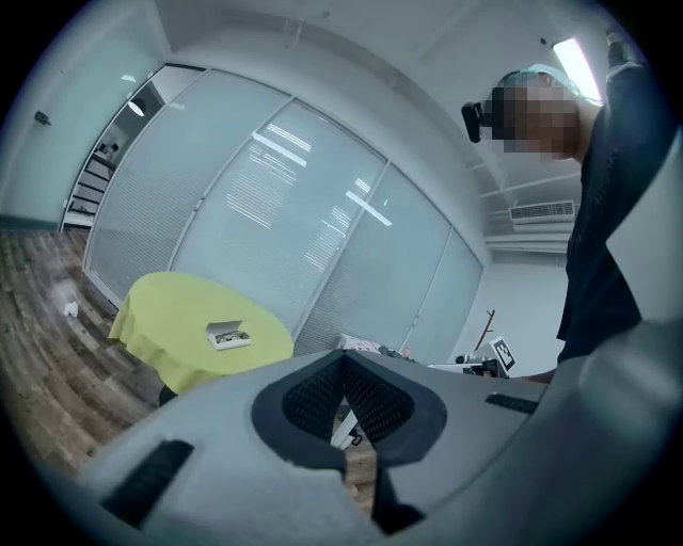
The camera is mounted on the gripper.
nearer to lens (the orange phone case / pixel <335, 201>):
Orange phone case not visible.
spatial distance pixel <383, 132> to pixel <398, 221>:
1.0 m.
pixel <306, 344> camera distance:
1.2 m.
